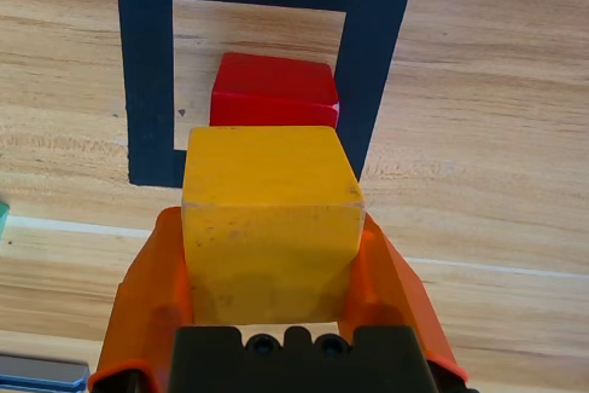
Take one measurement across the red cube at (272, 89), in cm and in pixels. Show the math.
Actual span ≈ 4.1 cm
Edge pixels: (213, 88), (336, 91)
Apparent span = √((336 − 213)² + (91 − 88)²) = 123 px
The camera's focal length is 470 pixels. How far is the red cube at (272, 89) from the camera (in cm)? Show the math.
Depth = focal length × actual span ÷ apparent span = 470 × 4.1 ÷ 123 = 15.7 cm
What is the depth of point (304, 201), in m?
0.11
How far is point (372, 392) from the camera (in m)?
0.07
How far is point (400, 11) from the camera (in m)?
0.17
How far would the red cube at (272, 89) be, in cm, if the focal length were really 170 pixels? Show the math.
Depth = focal length × actual span ÷ apparent span = 170 × 4.1 ÷ 123 = 5.7 cm
